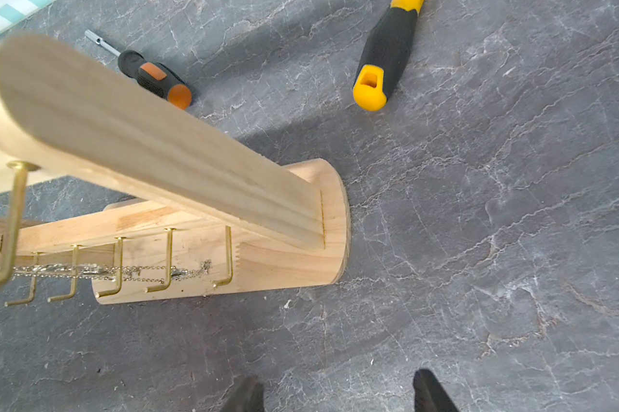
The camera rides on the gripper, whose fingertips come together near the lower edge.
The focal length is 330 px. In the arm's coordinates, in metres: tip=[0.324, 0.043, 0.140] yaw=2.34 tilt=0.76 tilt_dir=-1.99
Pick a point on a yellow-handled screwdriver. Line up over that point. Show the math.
Yellow-handled screwdriver: at (392, 37)
Going straight down, the gripper lands at: (404, 345)
Offset right in the image ~ 0.005 m (as if seen from straight overhead; perspective puts the point's pixel left of the landing spot)
Offset up in the image ~ 0.198 m
Image right, in the arm's axes = (cos(yaw), sin(yaw)) = (cos(2.34), sin(2.34)) = (-0.696, 0.718)
Image up, in the arm's axes = (-sin(yaw), cos(yaw)) = (-0.718, -0.696)
Move = offset right * image right + offset up * image up = 0.005 * (-0.696, 0.718) + 0.198 * (-0.718, -0.696) = (-0.146, -0.134) m
Goal = tip + move = (0.324, 0.043) + (-0.146, -0.134) = (0.178, -0.091) m
Distance to move = sqrt((-0.146)**2 + (-0.134)**2) = 0.198 m
Lined up already (within 0.02 m)? 0.198 >= 0.02, so no
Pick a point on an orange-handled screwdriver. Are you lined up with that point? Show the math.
Orange-handled screwdriver: at (153, 76)
Going straight down, the gripper lands at: (404, 345)
Offset right in the image ~ -0.214 m
Offset up in the image ~ 0.214 m
Image right, in the arm's axes = (cos(yaw), sin(yaw)) = (cos(2.34), sin(2.34)) = (-0.696, 0.718)
Image up, in the arm's axes = (-sin(yaw), cos(yaw)) = (-0.718, -0.696)
Move = offset right * image right + offset up * image up = -0.214 * (-0.696, 0.718) + 0.214 * (-0.718, -0.696) = (-0.005, -0.303) m
Goal = tip + move = (0.324, 0.043) + (-0.005, -0.303) = (0.319, -0.260) m
Distance to move = sqrt((-0.005)**2 + (-0.303)**2) = 0.303 m
Lined up (within 0.02 m)? 0.303 >= 0.02, so no
